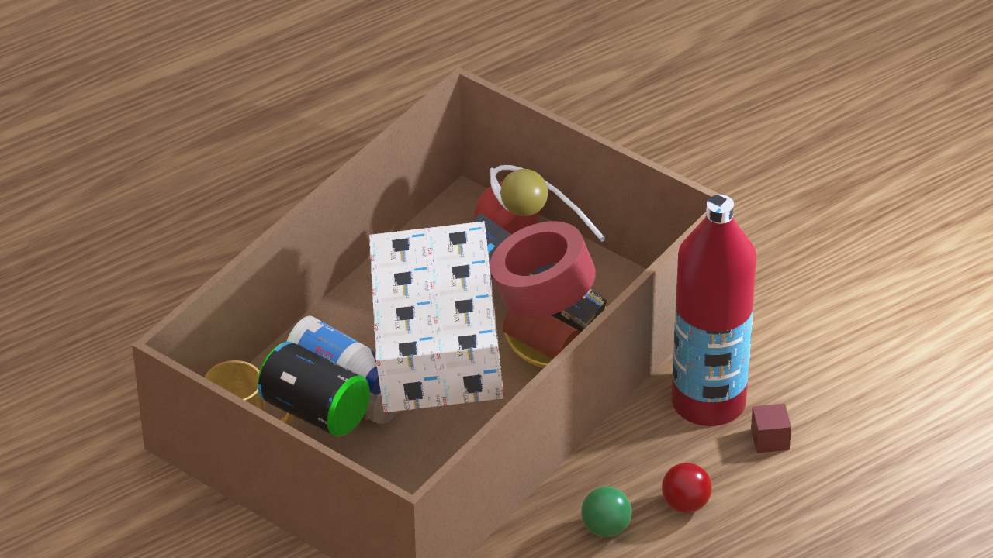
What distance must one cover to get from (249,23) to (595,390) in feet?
2.847

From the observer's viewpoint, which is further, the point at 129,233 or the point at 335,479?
the point at 129,233

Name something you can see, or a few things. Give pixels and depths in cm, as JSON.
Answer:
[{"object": "bottle", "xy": [713, 318], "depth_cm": 364.3}, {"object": "cylinder", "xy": [540, 332], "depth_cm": 378.2}]

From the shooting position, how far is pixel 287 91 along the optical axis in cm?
419.6

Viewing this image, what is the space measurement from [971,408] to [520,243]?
0.561 metres

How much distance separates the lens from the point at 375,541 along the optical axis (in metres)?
3.542

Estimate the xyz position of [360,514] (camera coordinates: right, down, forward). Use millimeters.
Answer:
(-148, 256, 3530)

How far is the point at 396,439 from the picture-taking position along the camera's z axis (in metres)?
3.748

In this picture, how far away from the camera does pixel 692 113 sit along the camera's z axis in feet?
13.655

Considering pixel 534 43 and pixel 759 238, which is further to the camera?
pixel 534 43

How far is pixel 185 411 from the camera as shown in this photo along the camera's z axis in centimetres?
363.7

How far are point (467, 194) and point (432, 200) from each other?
0.045 meters

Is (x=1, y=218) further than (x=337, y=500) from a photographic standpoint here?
Yes

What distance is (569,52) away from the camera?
4.251 metres

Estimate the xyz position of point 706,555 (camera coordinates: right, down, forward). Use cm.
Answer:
(23.5, 30.9, 362.2)

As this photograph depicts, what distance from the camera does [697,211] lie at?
3.828 metres

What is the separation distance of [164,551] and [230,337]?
0.285 meters

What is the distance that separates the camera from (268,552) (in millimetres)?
3627
